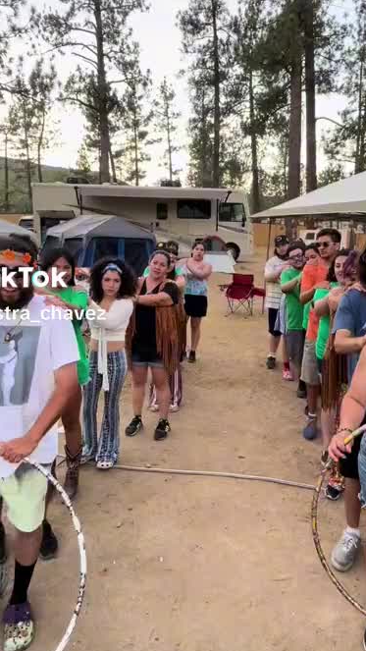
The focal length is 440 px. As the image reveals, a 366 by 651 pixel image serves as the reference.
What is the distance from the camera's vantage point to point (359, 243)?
15814 millimetres

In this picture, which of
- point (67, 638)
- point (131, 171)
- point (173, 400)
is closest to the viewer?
point (67, 638)

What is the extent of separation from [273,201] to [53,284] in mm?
38722

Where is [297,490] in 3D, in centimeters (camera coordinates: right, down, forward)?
(90, 127, 351)

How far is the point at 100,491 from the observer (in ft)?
11.6

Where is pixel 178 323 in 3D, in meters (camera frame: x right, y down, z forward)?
(-0.04, -0.03, 4.38)

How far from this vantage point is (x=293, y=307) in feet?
17.0

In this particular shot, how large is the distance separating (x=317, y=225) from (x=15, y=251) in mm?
15530

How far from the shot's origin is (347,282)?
332 centimetres

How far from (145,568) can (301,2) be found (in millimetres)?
16293

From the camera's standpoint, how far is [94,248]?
11.9 metres

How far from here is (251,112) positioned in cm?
1744

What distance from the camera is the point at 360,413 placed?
1.99 metres

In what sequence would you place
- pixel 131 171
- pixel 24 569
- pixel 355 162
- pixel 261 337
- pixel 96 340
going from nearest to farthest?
pixel 24 569 < pixel 96 340 < pixel 261 337 < pixel 355 162 < pixel 131 171

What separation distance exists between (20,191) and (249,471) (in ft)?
143

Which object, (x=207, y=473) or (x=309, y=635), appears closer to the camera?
(x=309, y=635)

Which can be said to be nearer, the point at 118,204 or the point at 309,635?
the point at 309,635

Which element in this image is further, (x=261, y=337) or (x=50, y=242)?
(x=50, y=242)

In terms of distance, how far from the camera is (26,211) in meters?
40.0

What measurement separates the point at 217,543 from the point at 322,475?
4.09 ft

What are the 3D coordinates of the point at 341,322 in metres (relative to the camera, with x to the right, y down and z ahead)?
(1.00, -0.02, 2.75)

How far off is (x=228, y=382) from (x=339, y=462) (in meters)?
3.58

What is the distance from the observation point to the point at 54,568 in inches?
109
